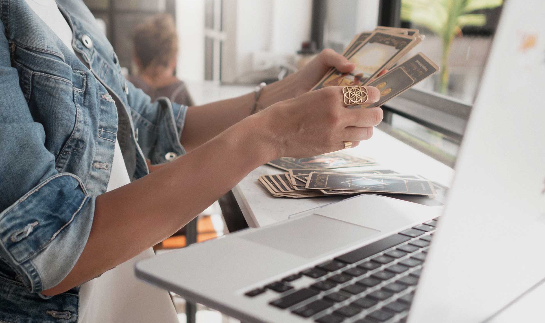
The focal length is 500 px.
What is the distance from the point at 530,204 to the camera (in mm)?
389

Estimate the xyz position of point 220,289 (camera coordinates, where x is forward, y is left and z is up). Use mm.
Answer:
(428, 44, -109)

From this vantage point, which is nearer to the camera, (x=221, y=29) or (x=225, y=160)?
(x=225, y=160)

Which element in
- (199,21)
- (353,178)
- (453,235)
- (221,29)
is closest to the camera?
(453,235)

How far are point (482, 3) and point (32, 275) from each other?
1378 millimetres

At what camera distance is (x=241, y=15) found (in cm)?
295

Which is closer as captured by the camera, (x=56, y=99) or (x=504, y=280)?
(x=504, y=280)

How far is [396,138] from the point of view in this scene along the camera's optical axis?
59.8 inches

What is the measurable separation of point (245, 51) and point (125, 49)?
7.00 feet

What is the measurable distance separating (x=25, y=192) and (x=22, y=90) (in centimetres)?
16

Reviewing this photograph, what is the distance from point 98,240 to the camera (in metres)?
0.63

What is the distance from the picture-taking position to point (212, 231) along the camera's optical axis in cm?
325

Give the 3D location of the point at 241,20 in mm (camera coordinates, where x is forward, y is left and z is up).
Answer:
(2953, 182, 820)

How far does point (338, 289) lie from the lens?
0.42 meters

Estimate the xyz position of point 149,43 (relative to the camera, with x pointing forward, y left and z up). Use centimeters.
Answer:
(307, 74, 71)

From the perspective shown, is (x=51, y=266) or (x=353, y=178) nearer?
(x=51, y=266)

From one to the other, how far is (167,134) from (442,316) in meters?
0.96

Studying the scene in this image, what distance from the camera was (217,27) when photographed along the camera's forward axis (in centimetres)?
367

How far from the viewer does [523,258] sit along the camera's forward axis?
0.44m

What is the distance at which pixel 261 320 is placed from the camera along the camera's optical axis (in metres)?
0.38

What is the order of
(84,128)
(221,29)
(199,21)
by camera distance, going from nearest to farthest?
(84,128) < (221,29) < (199,21)

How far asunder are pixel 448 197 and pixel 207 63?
4.21 meters

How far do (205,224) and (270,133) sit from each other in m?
2.72
